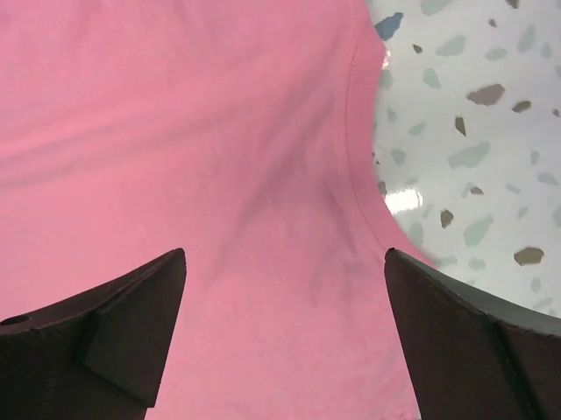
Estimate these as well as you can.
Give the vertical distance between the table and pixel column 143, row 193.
Pixel column 143, row 193 is 0.000 m above the table.

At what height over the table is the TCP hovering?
To bring its tips level with the table, the hand must descend 0.090 m.

